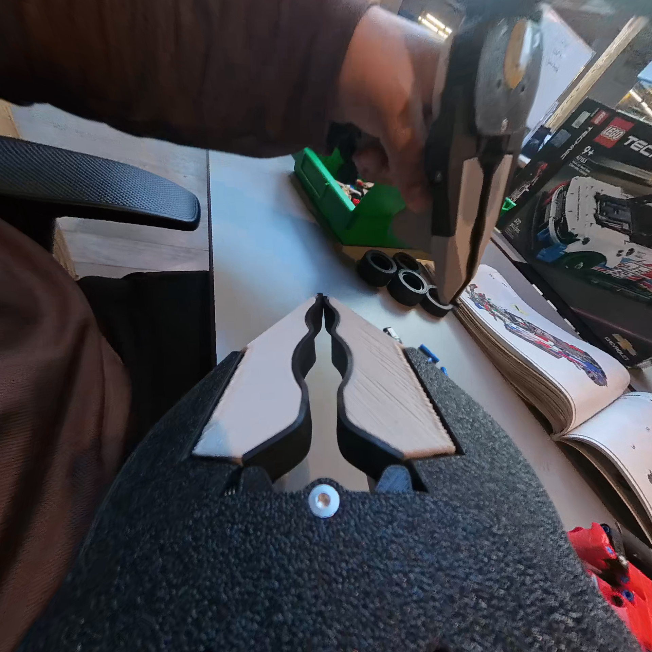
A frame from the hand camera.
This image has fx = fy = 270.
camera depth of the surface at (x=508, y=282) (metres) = 0.496
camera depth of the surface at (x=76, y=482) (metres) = 0.145
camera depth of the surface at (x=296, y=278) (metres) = 0.281
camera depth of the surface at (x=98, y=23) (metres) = 0.159
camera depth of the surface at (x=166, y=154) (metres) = 1.608
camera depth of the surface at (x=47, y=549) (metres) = 0.124
